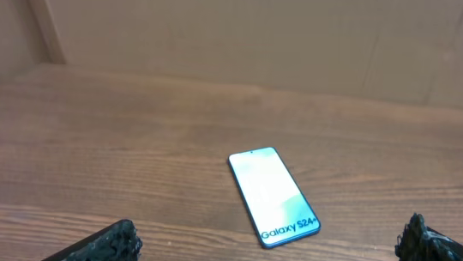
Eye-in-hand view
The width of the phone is 0.074m.
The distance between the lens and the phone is 0.334m.
